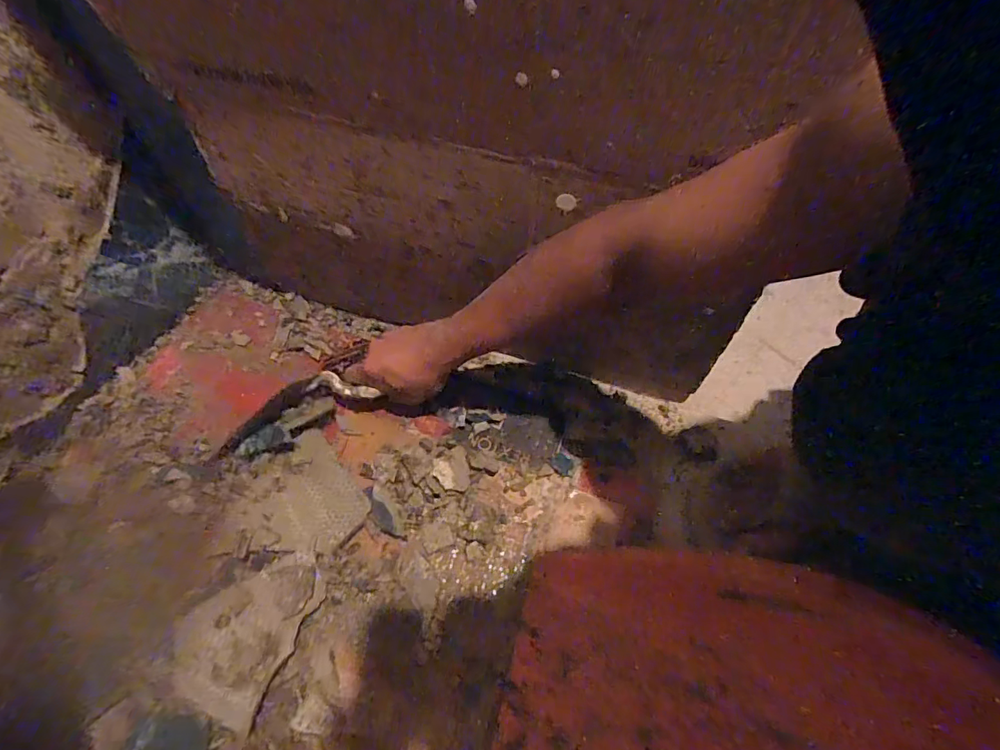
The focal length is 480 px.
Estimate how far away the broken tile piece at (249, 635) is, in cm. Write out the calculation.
Edge pixels: (295, 554), (205, 715)
Real size: about 17.3 cm
Size in pixels = sqrt((295 - 205)^2 + (715 - 554)^2) = 184 px
Depth = focal length * real size / size in pixels = 480 * 17.3 / 184 = 45.1 cm
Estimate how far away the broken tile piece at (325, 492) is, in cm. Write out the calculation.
Edge pixels: (319, 432), (319, 553)
Real size: about 13.7 cm
Size in pixels = 553 - 432 = 121 px
Depth = focal length * real size / size in pixels = 480 * 13.7 / 121 = 54.3 cm
